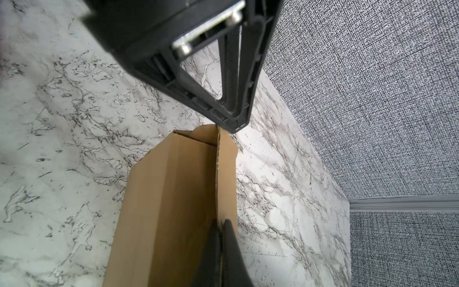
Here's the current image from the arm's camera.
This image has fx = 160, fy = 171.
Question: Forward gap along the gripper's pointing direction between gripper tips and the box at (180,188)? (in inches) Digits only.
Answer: 0.8

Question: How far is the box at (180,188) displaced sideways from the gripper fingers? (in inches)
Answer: left by 1.1

